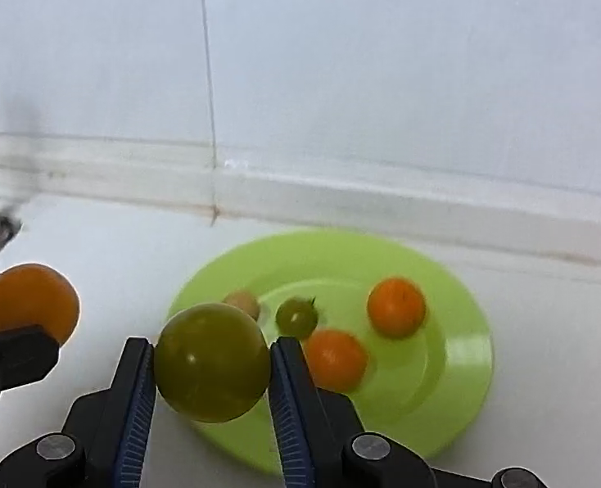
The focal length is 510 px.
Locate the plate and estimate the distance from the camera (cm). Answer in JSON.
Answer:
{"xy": [450, 358], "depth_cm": 31.8}

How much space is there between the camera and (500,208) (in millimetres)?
414

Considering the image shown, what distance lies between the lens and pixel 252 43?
38.4 cm

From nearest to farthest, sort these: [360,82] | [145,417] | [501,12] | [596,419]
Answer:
[145,417] < [596,419] < [501,12] < [360,82]

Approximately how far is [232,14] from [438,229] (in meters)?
0.25

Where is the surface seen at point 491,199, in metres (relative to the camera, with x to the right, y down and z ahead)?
(0.167, -0.036, 0.416)

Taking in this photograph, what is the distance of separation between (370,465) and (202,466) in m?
0.22

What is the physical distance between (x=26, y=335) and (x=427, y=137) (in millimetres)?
354

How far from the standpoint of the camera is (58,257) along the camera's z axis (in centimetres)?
40.8

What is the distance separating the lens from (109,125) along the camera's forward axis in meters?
0.46

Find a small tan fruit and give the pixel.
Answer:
(244, 305)

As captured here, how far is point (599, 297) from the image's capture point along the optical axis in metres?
0.39

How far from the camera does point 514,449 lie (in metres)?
0.27

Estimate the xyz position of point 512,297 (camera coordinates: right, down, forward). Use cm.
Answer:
(17.4, 4.4, 38.5)

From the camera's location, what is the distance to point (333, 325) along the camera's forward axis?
35.1 cm

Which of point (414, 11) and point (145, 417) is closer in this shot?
point (145, 417)

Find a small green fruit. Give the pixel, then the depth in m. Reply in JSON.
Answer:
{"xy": [295, 314], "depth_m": 0.328}

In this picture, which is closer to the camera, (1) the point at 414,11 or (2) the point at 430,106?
(1) the point at 414,11

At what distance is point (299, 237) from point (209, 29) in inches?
7.32

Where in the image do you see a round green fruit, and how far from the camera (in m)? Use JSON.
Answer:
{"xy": [213, 362], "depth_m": 0.106}

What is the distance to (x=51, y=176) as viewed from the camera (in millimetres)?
486
